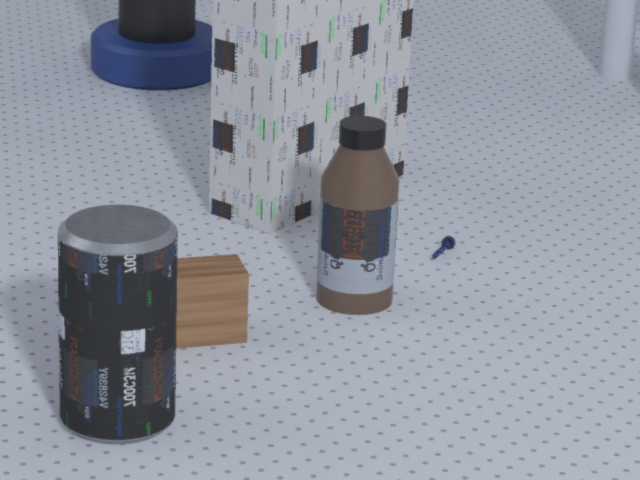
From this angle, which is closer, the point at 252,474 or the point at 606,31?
the point at 252,474

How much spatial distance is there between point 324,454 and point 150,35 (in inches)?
26.31

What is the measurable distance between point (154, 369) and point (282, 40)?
33.8 centimetres

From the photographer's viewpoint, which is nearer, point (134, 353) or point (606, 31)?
point (134, 353)

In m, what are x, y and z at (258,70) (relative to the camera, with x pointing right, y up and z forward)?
(-0.042, 0.116, 1.412)

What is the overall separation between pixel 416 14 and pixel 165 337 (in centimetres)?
89.6

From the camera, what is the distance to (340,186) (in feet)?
4.26

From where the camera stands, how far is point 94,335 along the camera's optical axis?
1.13 meters

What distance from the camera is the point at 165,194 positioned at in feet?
4.96

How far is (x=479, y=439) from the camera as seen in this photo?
117.7 cm

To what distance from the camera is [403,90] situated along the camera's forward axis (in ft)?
5.04

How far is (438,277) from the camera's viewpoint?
1390 mm

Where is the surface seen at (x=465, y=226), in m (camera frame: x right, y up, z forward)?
(0.104, 0.010, 1.477)

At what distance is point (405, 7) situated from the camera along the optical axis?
1509mm

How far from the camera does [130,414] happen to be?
1.14 m

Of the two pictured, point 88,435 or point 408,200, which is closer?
point 88,435

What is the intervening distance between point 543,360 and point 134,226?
29.3 centimetres
